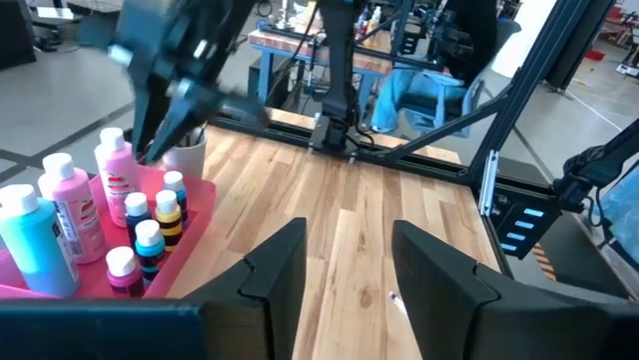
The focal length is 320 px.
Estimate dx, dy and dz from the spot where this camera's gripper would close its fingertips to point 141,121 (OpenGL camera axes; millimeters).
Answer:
(-178, 76, -190)

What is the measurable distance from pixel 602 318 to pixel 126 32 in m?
0.343

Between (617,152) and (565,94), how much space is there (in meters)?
5.489

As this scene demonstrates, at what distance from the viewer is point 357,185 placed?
0.742 m

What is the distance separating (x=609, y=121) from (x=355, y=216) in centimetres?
533.4

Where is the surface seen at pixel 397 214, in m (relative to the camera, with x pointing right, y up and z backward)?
(0.161, -0.067, -0.681)

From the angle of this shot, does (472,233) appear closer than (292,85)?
Yes

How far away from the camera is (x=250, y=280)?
6.6 centimetres

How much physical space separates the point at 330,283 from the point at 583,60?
6.920 metres

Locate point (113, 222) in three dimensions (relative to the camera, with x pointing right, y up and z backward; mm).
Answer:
(-338, -65, -521)

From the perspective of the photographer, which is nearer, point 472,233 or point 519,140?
point 472,233

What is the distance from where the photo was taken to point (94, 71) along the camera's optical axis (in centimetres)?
300.1

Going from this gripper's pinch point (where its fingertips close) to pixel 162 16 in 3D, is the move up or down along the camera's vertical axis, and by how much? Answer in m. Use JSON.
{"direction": "up", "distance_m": 0.155}

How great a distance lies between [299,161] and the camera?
78.1 cm

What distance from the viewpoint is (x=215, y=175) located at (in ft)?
2.228

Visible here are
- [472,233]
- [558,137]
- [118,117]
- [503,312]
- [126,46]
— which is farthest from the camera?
[558,137]

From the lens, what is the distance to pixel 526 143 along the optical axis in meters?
3.253

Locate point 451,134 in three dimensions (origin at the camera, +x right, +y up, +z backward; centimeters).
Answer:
(31.8, 11.7, -78.7)

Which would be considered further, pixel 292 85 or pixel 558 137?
pixel 558 137

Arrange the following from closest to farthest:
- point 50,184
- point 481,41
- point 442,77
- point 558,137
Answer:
point 50,184 < point 481,41 < point 442,77 < point 558,137

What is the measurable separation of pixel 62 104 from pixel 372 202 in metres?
2.780

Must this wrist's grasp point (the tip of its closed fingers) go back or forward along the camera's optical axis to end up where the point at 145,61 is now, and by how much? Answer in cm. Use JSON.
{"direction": "forward", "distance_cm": 17.3}

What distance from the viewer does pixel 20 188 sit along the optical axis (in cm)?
33.4

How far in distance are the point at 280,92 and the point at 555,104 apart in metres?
4.172

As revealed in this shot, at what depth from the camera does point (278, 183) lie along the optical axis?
0.695 metres

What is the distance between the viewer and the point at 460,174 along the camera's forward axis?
821 mm

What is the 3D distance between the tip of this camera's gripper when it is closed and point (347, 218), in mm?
538
